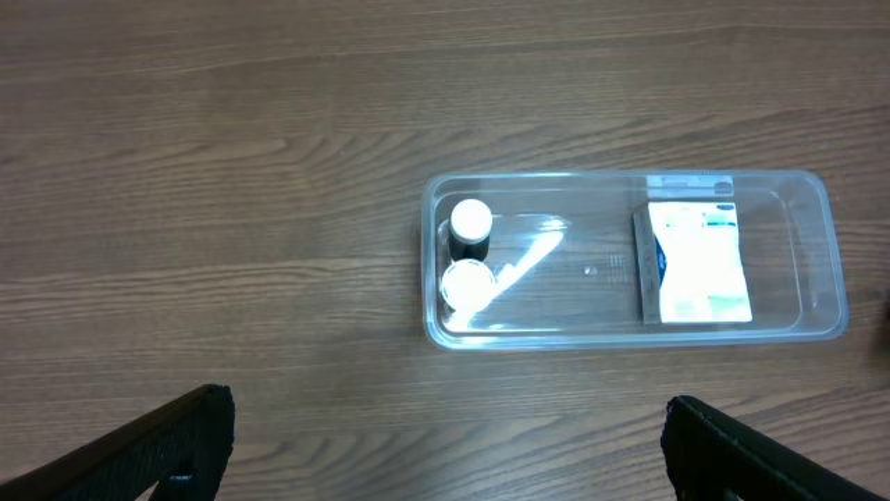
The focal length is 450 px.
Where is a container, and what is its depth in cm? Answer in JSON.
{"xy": [561, 259], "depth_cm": 43.5}
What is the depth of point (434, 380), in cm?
41.1
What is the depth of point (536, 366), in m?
0.417
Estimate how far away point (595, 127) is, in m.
0.462
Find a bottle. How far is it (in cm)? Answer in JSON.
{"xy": [470, 215], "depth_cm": 31.8}
